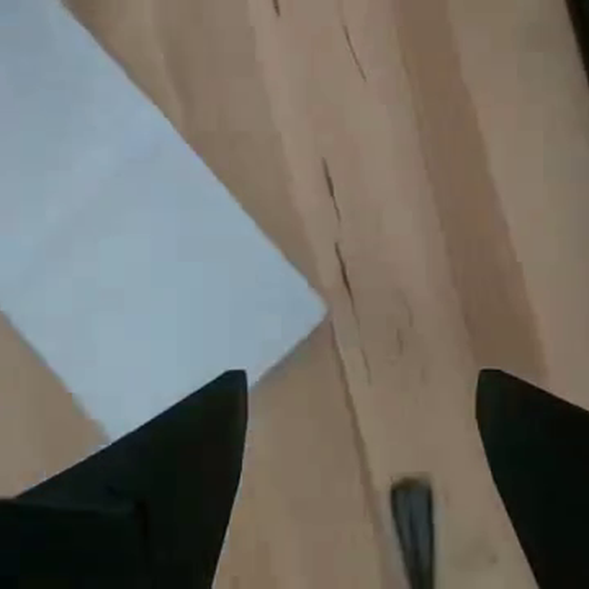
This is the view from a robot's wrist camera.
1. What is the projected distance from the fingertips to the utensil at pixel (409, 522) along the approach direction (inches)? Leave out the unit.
3.7
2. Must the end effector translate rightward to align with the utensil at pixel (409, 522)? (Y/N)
Y
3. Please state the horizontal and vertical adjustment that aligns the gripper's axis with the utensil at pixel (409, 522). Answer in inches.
1.3 right and 4.9 down
